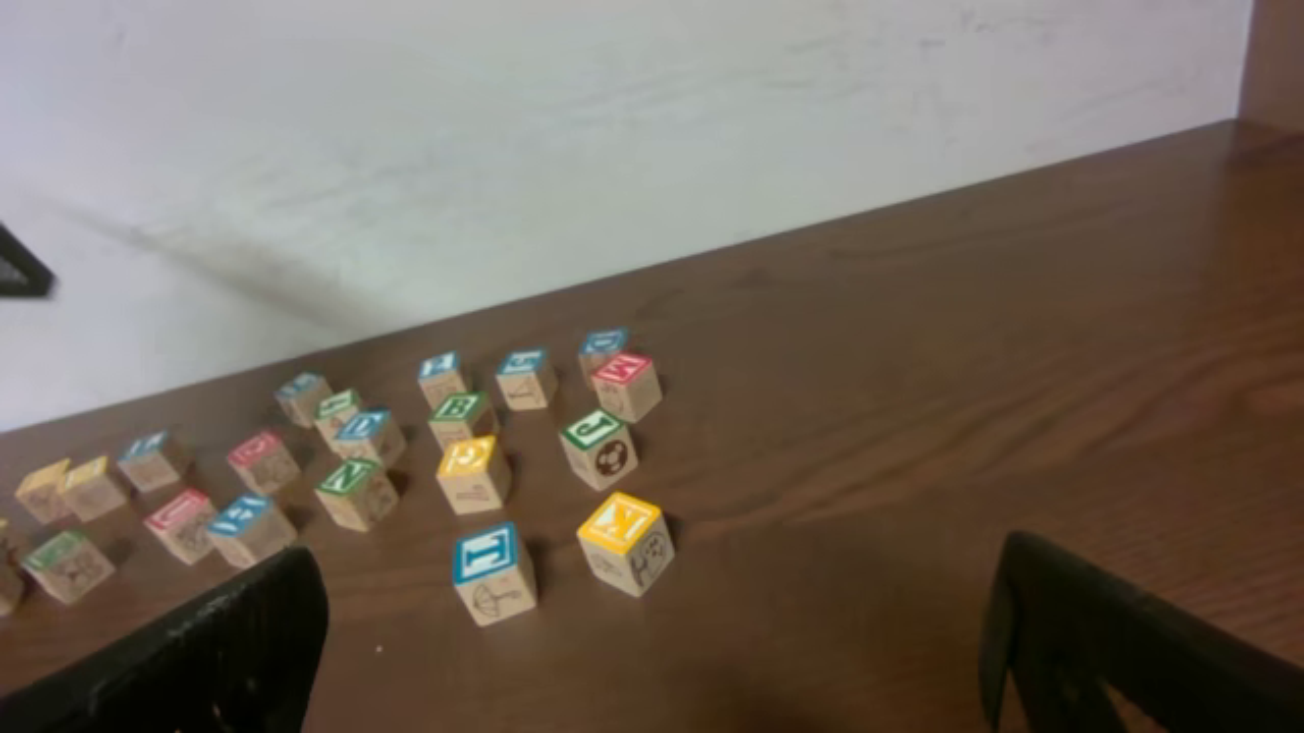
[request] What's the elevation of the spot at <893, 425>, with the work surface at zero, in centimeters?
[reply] 0.0 centimetres
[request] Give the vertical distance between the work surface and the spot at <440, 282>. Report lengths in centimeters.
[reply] 3.5 centimetres
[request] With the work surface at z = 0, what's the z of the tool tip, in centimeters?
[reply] 16.4 centimetres
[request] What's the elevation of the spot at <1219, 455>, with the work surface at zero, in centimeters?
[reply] 0.0 centimetres
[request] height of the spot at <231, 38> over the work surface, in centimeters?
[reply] 26.8 centimetres
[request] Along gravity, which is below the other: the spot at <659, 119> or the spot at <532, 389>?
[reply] the spot at <532, 389>
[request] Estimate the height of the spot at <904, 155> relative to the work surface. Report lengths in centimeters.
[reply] 4.0 centimetres
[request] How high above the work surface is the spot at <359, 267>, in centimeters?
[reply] 6.9 centimetres
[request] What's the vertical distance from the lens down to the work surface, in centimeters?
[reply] 24.1 centimetres
